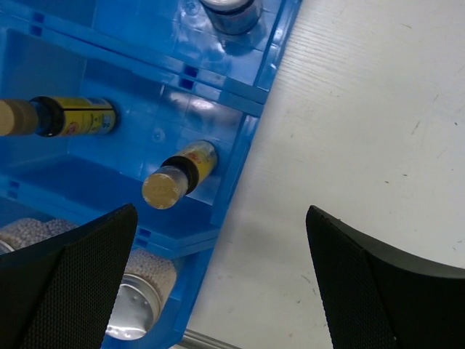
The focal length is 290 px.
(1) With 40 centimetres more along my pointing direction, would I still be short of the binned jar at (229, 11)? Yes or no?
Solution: No
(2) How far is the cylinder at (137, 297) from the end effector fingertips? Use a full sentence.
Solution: The cylinder at (137, 297) is located 13.7 centimetres from the end effector's fingertips.
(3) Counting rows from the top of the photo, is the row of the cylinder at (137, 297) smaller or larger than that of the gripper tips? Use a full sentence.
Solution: The row number is larger for the cylinder at (137, 297).
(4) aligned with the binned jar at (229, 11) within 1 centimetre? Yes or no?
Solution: No
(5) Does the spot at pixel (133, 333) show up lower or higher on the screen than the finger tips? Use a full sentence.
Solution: In the picture, the spot at pixel (133, 333) appears lower than the finger tips.
